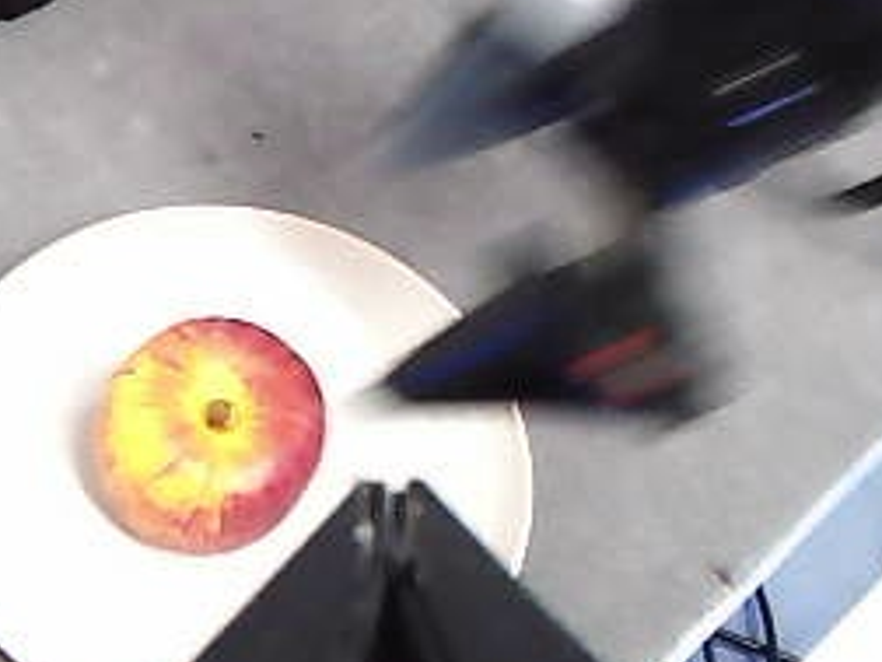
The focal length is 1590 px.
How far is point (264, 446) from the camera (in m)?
0.480
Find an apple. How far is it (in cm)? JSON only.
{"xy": [211, 418], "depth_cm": 47.5}
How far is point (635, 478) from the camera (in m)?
0.574
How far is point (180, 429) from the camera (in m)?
0.470
